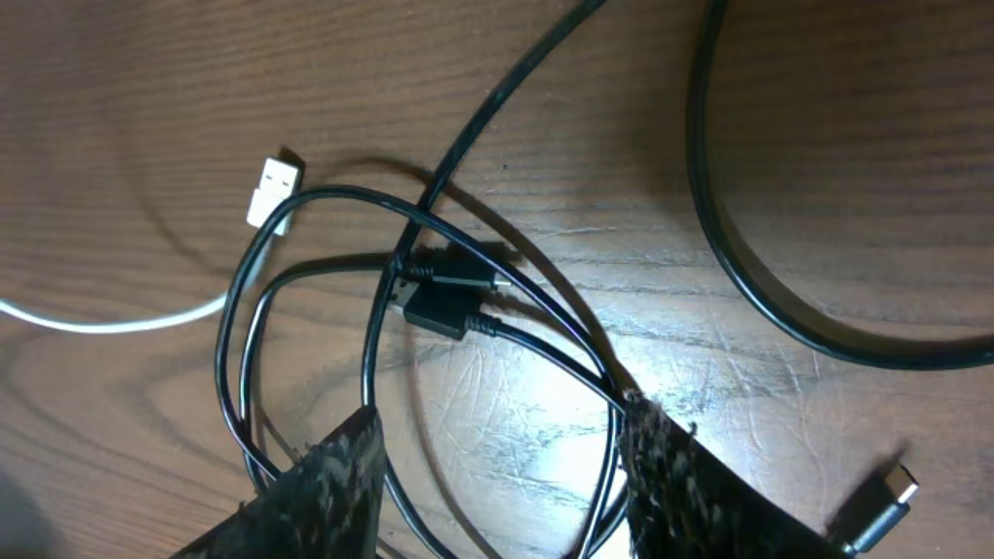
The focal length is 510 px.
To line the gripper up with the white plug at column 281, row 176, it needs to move 8 cm to the left.
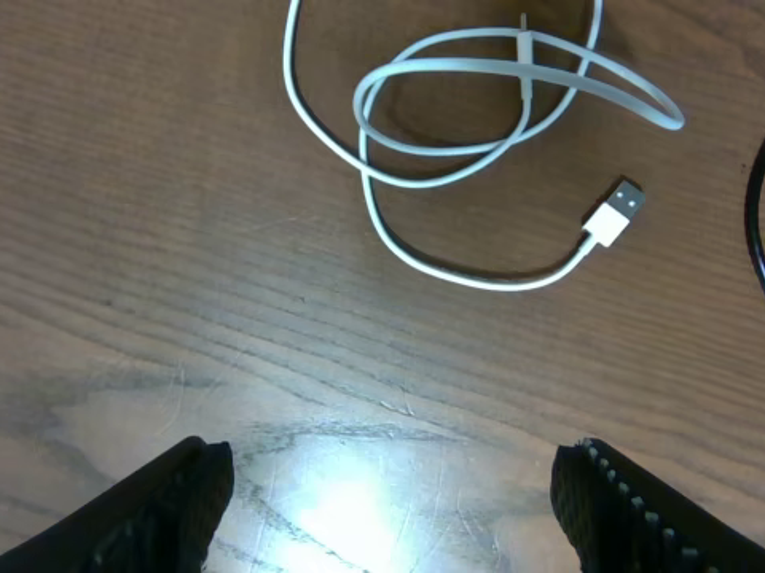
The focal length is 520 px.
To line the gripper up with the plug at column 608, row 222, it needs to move 9 cm to the right.
